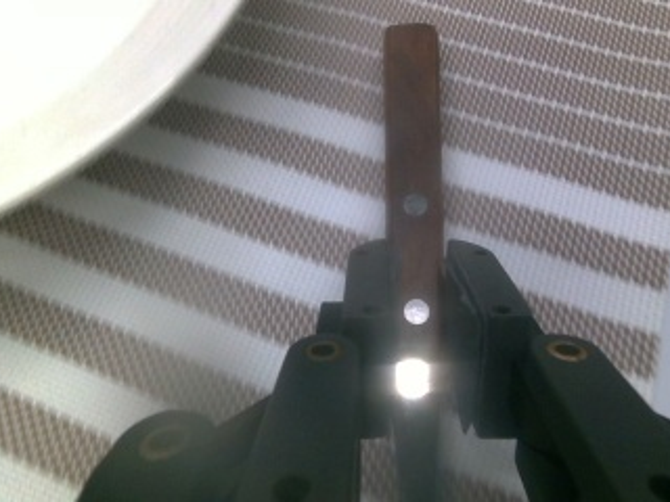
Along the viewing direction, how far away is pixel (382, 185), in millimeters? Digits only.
123

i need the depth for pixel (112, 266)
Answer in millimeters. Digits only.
124

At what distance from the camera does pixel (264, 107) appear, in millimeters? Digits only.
137

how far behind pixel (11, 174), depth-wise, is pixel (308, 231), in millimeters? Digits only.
23

